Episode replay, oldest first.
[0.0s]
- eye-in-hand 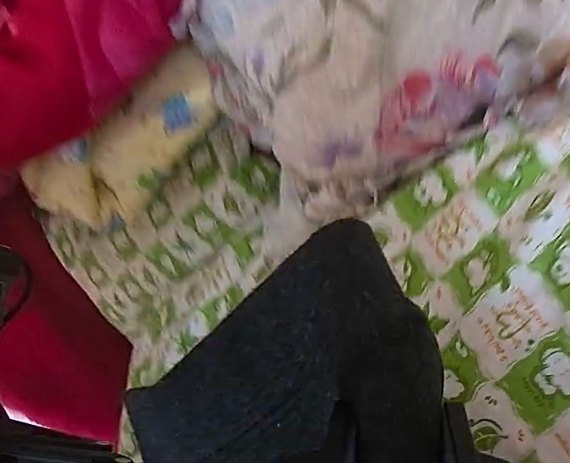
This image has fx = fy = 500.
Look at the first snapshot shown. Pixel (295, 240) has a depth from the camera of 39.6 cm.
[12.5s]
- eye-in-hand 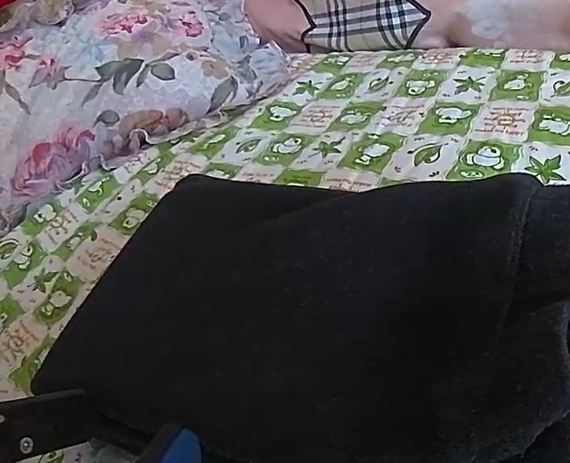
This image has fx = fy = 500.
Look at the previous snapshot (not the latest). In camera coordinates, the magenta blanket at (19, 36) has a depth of 34.2 cm.
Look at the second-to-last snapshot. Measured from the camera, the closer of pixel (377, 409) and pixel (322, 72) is pixel (377, 409).
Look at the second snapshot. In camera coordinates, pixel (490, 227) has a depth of 16.1 cm.
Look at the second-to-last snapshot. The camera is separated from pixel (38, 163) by 42.8 cm.
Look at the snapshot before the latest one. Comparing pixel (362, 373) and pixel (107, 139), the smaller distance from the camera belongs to pixel (362, 373).
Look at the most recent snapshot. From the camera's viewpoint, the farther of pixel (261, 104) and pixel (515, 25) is pixel (261, 104).
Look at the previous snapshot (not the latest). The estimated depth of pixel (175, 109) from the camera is 40.4 cm.
